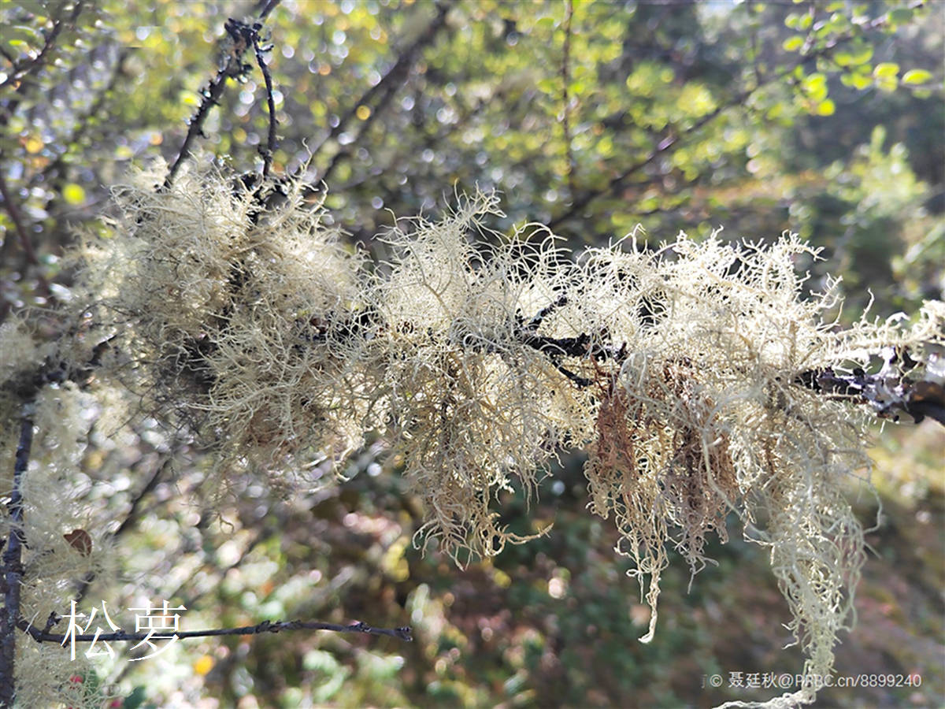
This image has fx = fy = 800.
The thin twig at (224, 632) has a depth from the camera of 8.6 in.
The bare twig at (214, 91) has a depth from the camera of 10.4 in.
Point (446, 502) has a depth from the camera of 9.2 in.
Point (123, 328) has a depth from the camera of 10.1 in.
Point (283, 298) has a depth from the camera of 9.7 in.
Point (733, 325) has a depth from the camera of 8.1 in.
